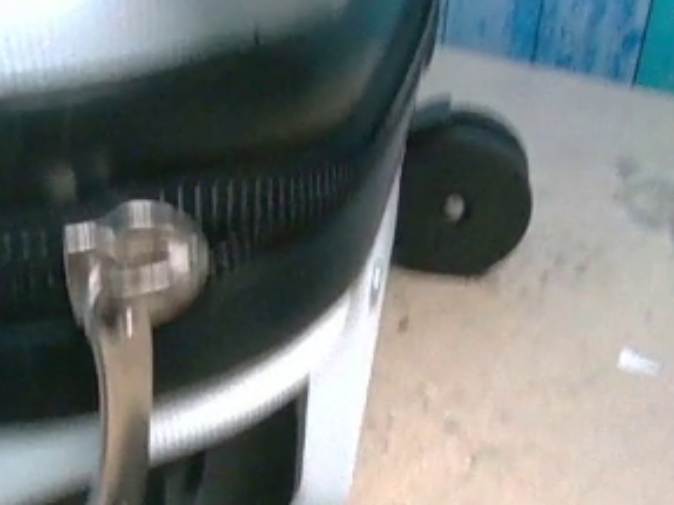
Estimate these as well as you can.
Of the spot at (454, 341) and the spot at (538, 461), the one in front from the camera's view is the spot at (538, 461).
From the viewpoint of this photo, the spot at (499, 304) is 14.0 inches away.
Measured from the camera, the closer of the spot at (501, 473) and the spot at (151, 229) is the spot at (151, 229).
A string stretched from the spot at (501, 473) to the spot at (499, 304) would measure 4.1 inches.
